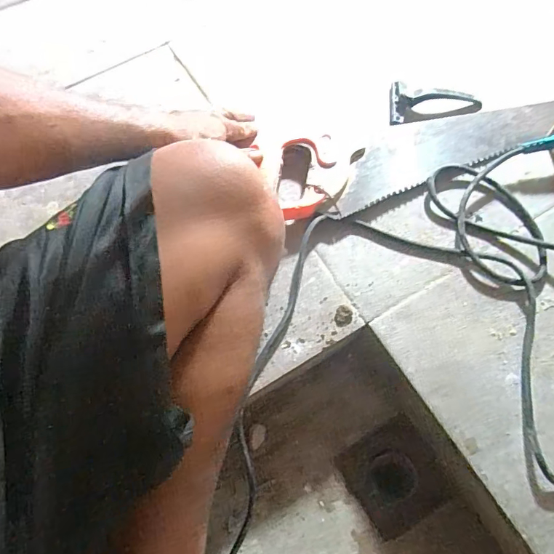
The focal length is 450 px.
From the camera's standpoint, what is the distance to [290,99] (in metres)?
1.368

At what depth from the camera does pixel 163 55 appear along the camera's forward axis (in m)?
0.649

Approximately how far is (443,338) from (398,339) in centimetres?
4.8

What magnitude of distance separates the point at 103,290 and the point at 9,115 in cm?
13.4

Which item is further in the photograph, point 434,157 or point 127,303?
point 434,157

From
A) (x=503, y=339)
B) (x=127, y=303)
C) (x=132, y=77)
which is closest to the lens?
(x=127, y=303)

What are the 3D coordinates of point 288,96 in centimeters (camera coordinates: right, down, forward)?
(3.6, -54.6, 136.6)

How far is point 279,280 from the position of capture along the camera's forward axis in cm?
52.2

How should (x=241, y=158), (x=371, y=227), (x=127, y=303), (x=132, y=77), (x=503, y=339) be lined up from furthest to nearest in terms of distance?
(x=132, y=77), (x=371, y=227), (x=503, y=339), (x=241, y=158), (x=127, y=303)

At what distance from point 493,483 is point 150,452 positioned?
0.322m

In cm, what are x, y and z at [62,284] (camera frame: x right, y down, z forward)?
(-16.1, 0.6, 34.0)

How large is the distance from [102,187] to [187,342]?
0.478ft

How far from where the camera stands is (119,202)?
1.181 ft

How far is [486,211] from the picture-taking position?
548 mm

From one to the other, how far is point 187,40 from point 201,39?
4.6 cm

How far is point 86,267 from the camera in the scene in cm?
34.2

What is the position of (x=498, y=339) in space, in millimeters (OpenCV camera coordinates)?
(240, 68, 490)

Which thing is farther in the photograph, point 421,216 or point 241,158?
point 421,216

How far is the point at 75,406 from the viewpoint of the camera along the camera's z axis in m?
0.330

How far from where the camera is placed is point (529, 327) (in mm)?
493

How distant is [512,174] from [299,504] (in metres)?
0.475

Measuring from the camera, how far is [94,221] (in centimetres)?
35.4

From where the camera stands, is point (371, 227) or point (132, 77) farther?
point (132, 77)
